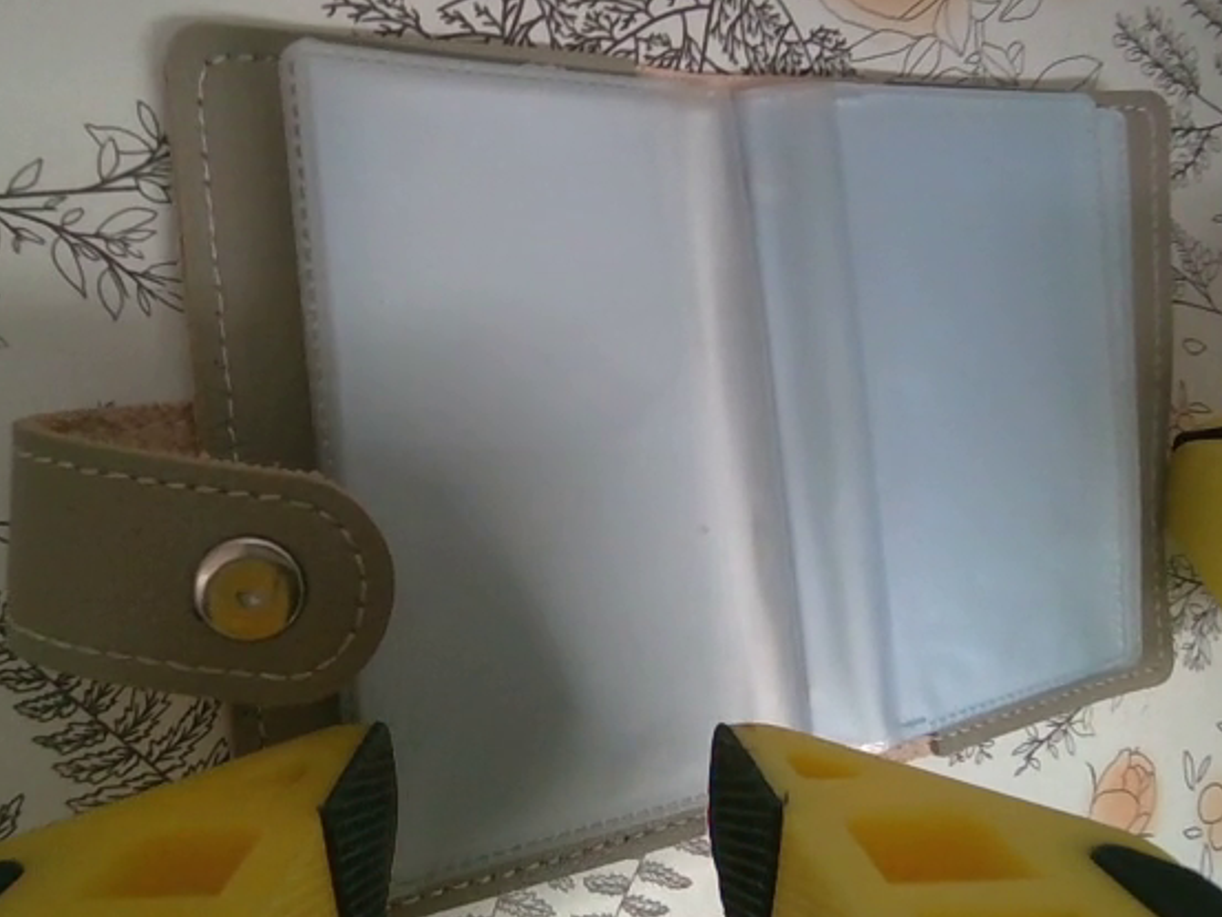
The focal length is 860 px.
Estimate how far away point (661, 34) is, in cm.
12.1
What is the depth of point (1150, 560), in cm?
14.9
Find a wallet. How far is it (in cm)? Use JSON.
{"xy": [739, 398], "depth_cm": 12.0}
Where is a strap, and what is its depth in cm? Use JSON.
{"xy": [173, 568], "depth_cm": 7.6}
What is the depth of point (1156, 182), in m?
0.16
